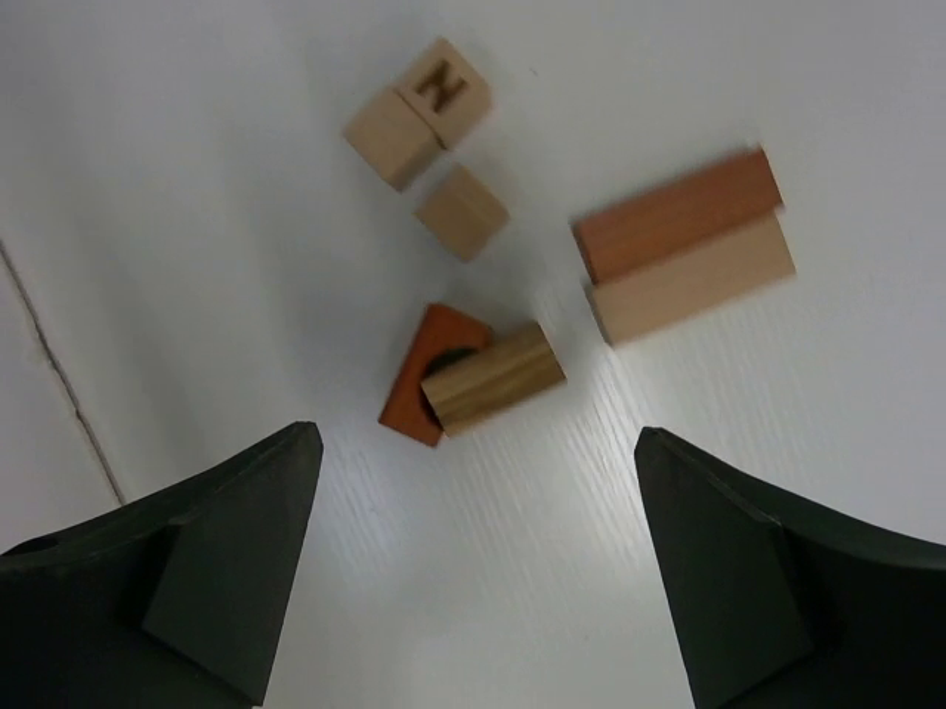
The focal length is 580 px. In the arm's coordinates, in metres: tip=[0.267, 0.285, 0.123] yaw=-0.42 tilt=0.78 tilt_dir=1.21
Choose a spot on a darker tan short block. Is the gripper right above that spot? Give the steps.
Darker tan short block: pixel (491, 378)
Going straight down, the gripper lands at: (489, 392)
Offset right in the picture ≈ 0.001 m
Offset up in the picture ≈ 0.006 m
Picture right, in the arm's axes = (cos(yaw), sin(yaw)) = (cos(-0.42), sin(-0.42)) = (0.913, -0.408)
Picture up, in the arm's axes = (-sin(yaw), cos(yaw)) = (0.408, 0.913)
Move = offset right · picture right + offset up · picture up = 0.001 · (0.913, -0.408) + 0.006 · (0.408, 0.913) = (0.003, 0.005) m
Goal = tip + move = (0.267, 0.285) + (0.003, 0.005) = (0.270, 0.290) m
Distance to move = √(0.003² + 0.005²) = 0.006 m
Lined up (within 0.02 m)? 0.006 < 0.02, so yes
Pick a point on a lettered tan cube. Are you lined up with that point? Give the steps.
Lettered tan cube: pixel (447, 89)
Going straight down, the gripper lands at: (489, 392)
Offset right in the picture ≈ -0.017 m
Offset up in the picture ≈ 0.128 m
Picture right, in the arm's axes = (cos(yaw), sin(yaw)) = (cos(-0.42), sin(-0.42)) = (0.913, -0.408)
Picture up, in the arm's axes = (-sin(yaw), cos(yaw)) = (0.408, 0.913)
Move = offset right · picture right + offset up · picture up = -0.017 · (0.913, -0.408) + 0.128 · (0.408, 0.913) = (0.037, 0.124) m
Goal = tip + move = (0.267, 0.285) + (0.037, 0.124) = (0.304, 0.409) m
Distance to move = √(0.037² + 0.124²) = 0.129 m
Lined up (within 0.02 m)? 0.129 ≥ 0.02, so no
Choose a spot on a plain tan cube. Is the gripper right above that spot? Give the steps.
Plain tan cube: pixel (388, 141)
Going straight down, the gripper lands at: (489, 392)
Offset right in the picture ≈ -0.043 m
Offset up in the picture ≈ 0.108 m
Picture right, in the arm's axes = (cos(yaw), sin(yaw)) = (cos(-0.42), sin(-0.42)) = (0.913, -0.408)
Picture up, in the arm's axes = (-sin(yaw), cos(yaw)) = (0.408, 0.913)
Move = offset right · picture right + offset up · picture up = -0.043 · (0.913, -0.408) + 0.108 · (0.408, 0.913) = (0.005, 0.116) m
Goal = tip + move = (0.267, 0.285) + (0.005, 0.116) = (0.272, 0.401) m
Distance to move = √(0.005² + 0.116²) = 0.116 m
Lined up (within 0.02 m)? 0.116 ≥ 0.02, so no
